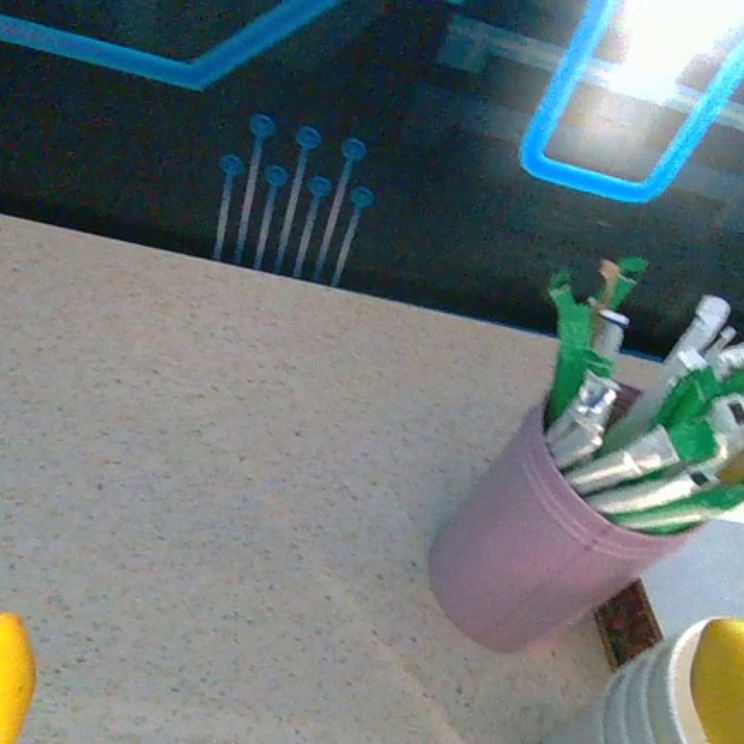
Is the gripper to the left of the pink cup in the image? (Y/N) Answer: Y
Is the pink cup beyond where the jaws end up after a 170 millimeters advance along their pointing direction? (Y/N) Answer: Y
